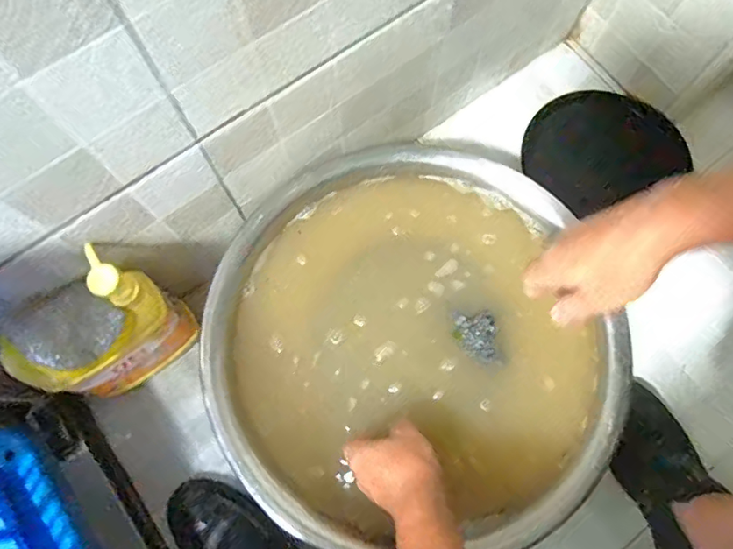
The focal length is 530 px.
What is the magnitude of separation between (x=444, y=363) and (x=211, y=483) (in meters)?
0.326

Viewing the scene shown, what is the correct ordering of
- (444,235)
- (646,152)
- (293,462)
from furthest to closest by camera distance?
(646,152) > (444,235) > (293,462)

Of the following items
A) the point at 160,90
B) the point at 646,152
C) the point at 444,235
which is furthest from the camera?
the point at 646,152

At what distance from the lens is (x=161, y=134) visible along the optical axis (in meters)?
0.448

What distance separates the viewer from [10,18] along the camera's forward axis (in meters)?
0.298

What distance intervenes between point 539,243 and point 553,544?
1.246 feet

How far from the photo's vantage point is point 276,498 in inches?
21.35

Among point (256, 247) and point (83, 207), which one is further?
point (256, 247)

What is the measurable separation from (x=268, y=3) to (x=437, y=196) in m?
0.312

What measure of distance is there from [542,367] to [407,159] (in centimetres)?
28.8

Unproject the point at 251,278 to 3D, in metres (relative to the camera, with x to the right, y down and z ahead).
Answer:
(-0.132, 0.004, 0.613)

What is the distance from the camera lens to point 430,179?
0.652m

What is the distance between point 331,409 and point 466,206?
0.941 ft

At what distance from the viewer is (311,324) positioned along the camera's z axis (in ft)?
2.052

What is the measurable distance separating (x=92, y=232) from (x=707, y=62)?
2.679 ft

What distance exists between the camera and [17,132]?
0.360m

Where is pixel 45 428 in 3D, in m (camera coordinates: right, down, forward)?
(-0.378, 0.181, 0.628)

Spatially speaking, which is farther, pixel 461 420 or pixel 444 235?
pixel 444 235

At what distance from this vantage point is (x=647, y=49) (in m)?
0.788

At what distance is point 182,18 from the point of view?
0.369 metres

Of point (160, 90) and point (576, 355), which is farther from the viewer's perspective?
point (576, 355)

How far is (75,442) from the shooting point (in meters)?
0.653

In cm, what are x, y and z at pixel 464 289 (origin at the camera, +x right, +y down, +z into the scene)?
(11.4, 1.7, 62.0)
